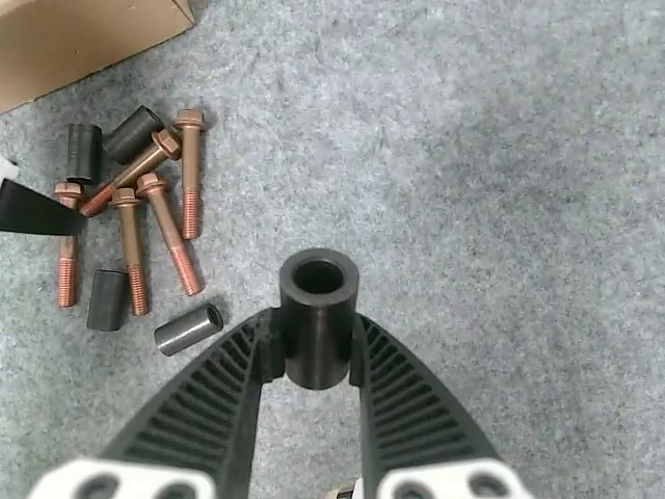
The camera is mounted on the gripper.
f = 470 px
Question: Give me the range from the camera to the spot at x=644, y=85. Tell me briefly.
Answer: Measured from the camera, the spot at x=644, y=85 is 10.0 in away.

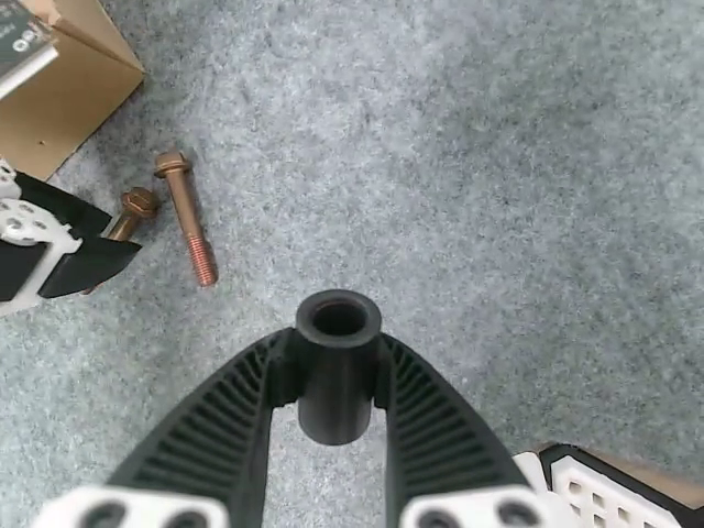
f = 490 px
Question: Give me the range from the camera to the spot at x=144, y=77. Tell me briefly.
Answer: Measured from the camera, the spot at x=144, y=77 is 11.4 in away.

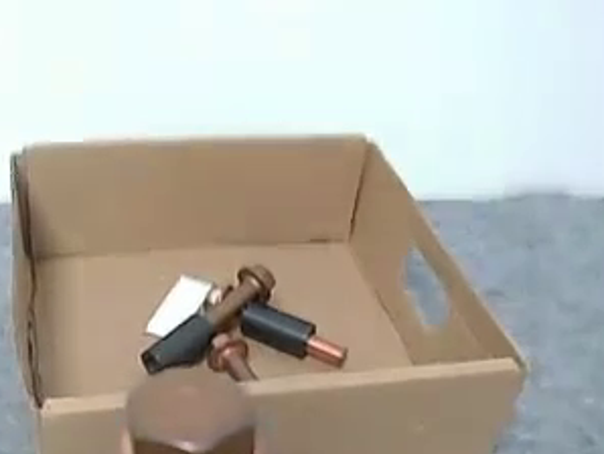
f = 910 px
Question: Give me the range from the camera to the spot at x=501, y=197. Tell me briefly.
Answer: Measured from the camera, the spot at x=501, y=197 is 23.9 in away.

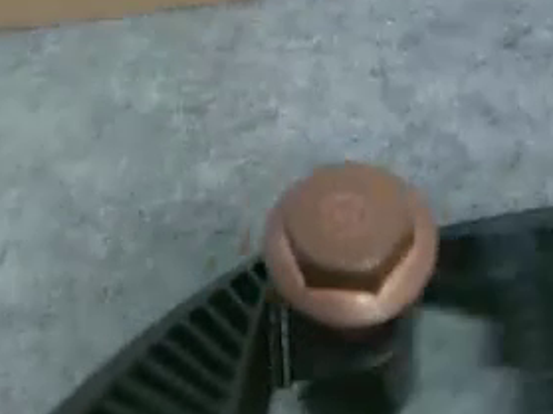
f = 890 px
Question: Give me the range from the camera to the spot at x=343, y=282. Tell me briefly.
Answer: Measured from the camera, the spot at x=343, y=282 is 4.2 in away.

